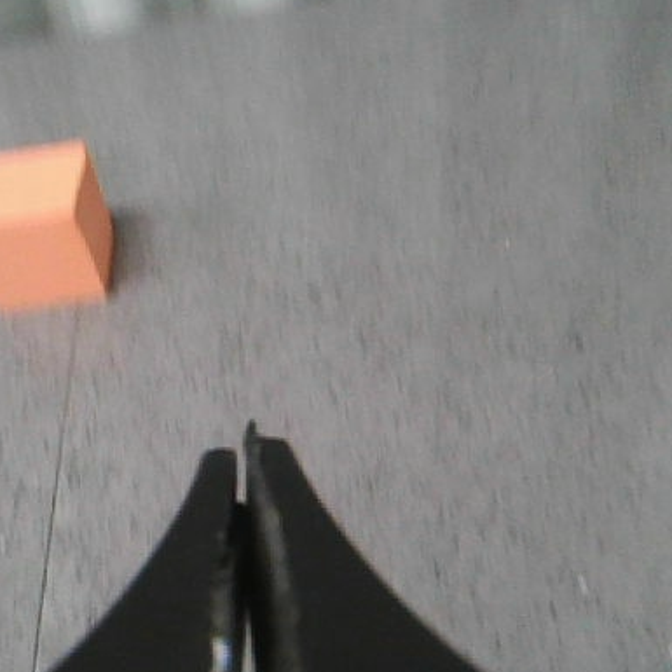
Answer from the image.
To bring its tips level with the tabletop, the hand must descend 202 mm.
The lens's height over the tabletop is 303 mm.
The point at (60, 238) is 45 mm above the tabletop.
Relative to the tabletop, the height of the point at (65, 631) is 0 mm.
